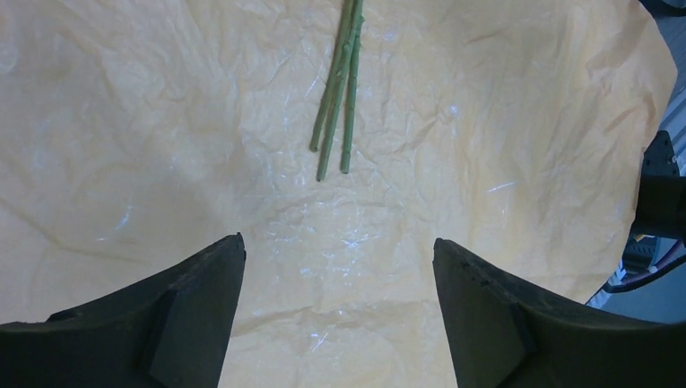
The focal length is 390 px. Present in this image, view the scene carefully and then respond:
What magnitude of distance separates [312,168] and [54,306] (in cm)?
16.6

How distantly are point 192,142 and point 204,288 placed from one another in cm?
14.7

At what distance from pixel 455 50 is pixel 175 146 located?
22.1 centimetres

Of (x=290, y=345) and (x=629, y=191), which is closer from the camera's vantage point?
(x=290, y=345)

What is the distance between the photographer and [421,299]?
0.315 metres

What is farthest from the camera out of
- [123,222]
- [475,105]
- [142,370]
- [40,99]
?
[475,105]

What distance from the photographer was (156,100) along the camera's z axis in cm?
22.3

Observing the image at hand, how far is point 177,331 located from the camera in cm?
9.0

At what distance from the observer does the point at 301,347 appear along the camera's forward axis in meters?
0.272

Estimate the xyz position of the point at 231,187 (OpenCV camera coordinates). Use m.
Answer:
(-0.070, -0.004, 0.245)

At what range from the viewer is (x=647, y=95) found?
13.94 inches

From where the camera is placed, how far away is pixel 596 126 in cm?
34.9

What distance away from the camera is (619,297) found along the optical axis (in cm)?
44.2

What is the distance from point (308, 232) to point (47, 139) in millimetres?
155

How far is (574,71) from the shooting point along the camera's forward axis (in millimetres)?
338

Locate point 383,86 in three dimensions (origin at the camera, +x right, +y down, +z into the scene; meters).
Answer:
(0.029, -0.079, 0.284)

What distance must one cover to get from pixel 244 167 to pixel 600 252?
337 millimetres

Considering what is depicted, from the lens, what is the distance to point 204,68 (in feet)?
0.758

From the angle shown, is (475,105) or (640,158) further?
(640,158)

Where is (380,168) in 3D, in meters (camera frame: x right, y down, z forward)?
(0.028, -0.019, 0.290)

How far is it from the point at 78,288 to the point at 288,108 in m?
0.159

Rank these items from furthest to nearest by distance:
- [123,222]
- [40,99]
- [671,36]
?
[671,36] > [123,222] > [40,99]

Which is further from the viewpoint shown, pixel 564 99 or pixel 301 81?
pixel 564 99
